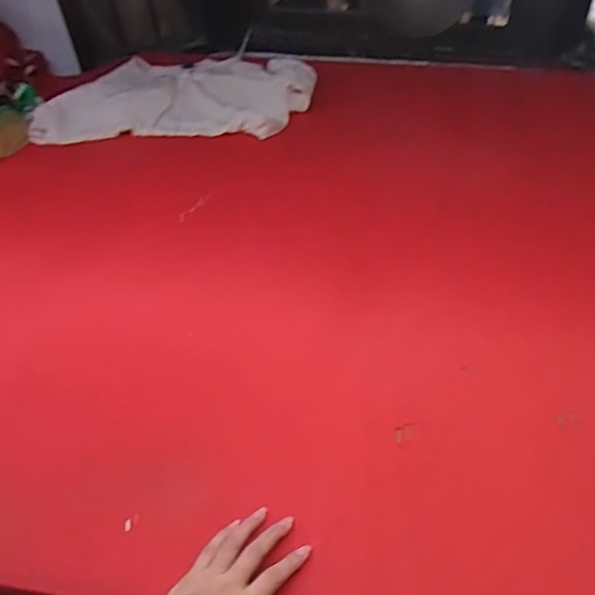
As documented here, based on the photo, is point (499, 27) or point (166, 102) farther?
point (499, 27)

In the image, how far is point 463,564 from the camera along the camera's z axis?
0.475 m

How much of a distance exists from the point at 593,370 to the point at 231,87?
0.856 metres

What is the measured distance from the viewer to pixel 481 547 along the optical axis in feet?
1.584

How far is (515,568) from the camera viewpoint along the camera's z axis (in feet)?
1.522

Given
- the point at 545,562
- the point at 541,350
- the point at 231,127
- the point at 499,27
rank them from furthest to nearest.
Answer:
1. the point at 499,27
2. the point at 231,127
3. the point at 541,350
4. the point at 545,562

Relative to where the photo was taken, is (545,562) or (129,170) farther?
(129,170)

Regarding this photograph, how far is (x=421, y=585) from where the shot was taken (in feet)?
1.541

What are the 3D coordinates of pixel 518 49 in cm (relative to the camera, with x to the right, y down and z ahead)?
(60.5, -67.1, 137.8)

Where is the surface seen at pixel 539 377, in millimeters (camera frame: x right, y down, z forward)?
(297, 99, 593)

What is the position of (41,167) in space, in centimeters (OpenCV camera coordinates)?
(-49.4, -25.0, 102.9)

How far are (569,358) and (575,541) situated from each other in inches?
8.79

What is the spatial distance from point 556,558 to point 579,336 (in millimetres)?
282

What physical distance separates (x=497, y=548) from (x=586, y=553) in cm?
8.5

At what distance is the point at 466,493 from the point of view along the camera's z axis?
51.8 cm

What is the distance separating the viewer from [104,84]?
1100mm

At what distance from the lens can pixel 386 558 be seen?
1.597ft

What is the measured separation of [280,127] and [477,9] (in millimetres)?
857

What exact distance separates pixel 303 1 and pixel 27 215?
3.578ft

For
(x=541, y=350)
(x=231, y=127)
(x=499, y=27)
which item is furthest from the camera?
(x=499, y=27)

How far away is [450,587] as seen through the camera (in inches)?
18.19

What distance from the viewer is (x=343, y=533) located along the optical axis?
498 millimetres
